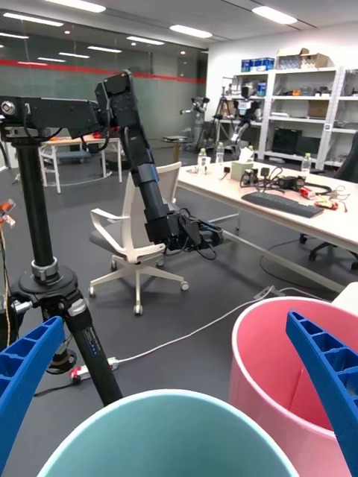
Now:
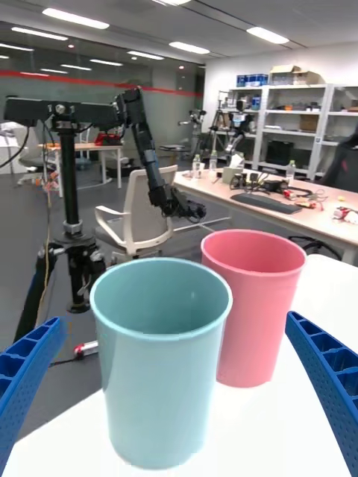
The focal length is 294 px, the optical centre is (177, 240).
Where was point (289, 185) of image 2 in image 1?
[306, 181]
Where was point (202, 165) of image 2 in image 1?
[208, 159]
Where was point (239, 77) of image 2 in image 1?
[243, 61]
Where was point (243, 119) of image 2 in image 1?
[249, 107]
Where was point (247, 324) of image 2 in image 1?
out of view
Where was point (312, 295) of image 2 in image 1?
out of view
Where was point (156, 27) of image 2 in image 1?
[156, 10]
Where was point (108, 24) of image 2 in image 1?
[104, 8]
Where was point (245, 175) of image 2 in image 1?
[255, 170]
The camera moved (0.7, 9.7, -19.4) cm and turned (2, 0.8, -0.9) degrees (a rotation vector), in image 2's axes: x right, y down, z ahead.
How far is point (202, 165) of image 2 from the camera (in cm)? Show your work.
Match in image 1: (208, 159)
Lens distortion: small
Without the rotation = (208, 159) rotated by (-2, -0.8, 0.9) degrees = (205, 171)
Shift in y = 171 - 165 = 6 px, too small to triangulate
Estimated depth: about 269.0 cm
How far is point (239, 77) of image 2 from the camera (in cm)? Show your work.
Match in image 1: (243, 61)
Lens distortion: small
Without the rotation = (243, 61) rotated by (-2, -0.8, 0.9) degrees = (240, 76)
Shift in x = 240 - 239 = 1 px, too small to triangulate
Estimated depth: about 710.4 cm
